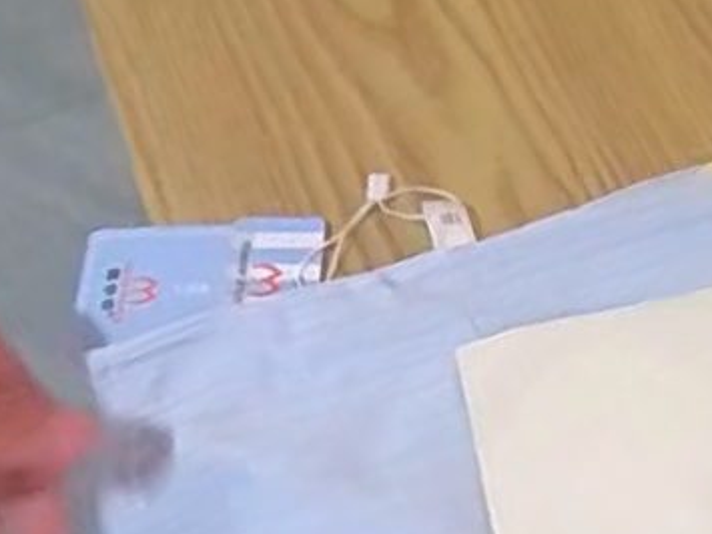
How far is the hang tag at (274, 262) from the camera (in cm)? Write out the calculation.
Edges: (75, 310), (461, 202)
Real size ≈ 12.9 cm
Apparent size = √((461 - 75)² + (310 - 202)²) = 401 px
Focal length ≈ 1160 px
Depth = focal length · real size / apparent size = 1160 · 12.9 / 401 = 37.3 cm
